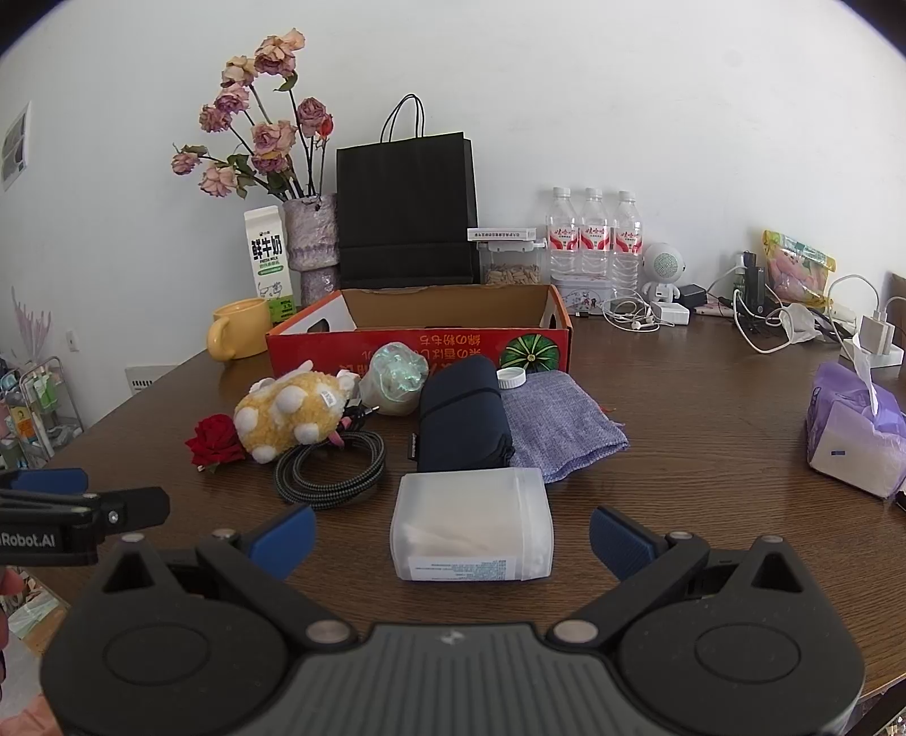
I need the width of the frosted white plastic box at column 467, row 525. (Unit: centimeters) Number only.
8.4
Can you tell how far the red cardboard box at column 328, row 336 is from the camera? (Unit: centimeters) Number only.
42.5
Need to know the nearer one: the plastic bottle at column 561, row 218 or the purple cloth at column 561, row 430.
purple cloth
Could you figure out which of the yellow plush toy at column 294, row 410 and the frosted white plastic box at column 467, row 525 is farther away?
yellow plush toy
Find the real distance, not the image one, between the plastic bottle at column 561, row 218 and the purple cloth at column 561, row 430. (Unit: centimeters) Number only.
58.5
